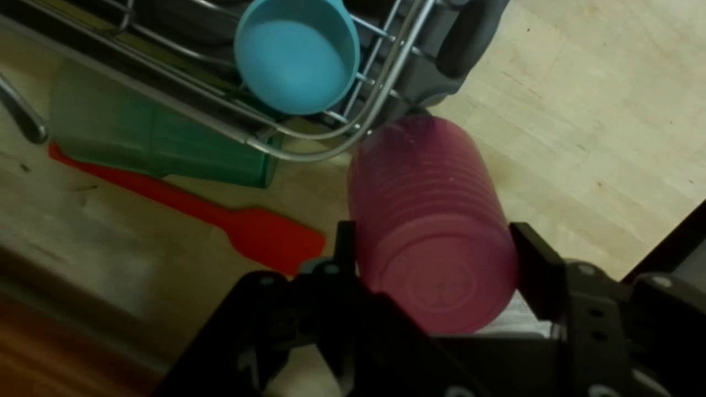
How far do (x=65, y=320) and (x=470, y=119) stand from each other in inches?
17.38

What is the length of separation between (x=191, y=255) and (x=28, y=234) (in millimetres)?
167

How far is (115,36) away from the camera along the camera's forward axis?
0.27 meters

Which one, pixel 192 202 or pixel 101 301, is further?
pixel 101 301

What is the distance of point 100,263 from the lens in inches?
15.95

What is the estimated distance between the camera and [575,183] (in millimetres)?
324

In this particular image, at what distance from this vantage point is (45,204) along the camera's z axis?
15.20 inches

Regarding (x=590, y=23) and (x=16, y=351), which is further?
(x=16, y=351)

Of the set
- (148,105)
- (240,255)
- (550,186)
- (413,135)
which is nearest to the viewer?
(413,135)

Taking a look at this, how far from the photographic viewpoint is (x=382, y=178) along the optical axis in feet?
0.54

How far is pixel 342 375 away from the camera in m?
0.11

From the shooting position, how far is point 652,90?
294 millimetres

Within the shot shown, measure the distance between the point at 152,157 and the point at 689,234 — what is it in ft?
1.37

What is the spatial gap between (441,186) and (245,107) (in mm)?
171

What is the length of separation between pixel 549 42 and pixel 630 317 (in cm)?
23.9

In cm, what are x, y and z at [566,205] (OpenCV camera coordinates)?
(17.2, 0.4, 33.1)

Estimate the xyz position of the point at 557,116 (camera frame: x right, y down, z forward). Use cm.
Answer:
(15.4, -6.4, 30.8)

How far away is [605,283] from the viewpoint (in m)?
0.12

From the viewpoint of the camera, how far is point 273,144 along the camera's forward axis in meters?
0.27

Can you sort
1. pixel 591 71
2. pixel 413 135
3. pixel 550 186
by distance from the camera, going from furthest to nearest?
pixel 550 186 > pixel 591 71 > pixel 413 135

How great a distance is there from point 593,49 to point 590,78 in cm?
2.0

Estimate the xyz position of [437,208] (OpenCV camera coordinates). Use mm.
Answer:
(28, 3, 140)

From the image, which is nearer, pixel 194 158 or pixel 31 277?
pixel 194 158
